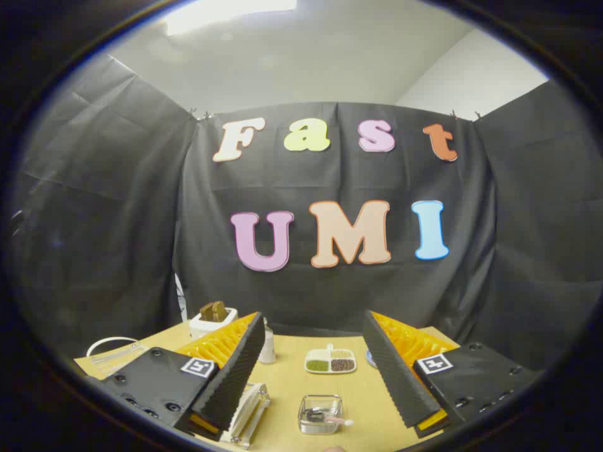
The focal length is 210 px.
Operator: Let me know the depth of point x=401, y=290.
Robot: approximately 0.770 m
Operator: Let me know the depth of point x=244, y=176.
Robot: approximately 0.959 m
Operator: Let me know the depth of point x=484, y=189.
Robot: approximately 0.727 m
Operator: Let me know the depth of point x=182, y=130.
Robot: approximately 0.989 m
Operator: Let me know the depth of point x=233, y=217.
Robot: approximately 0.938 m
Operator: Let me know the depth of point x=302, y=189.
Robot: approximately 0.904 m
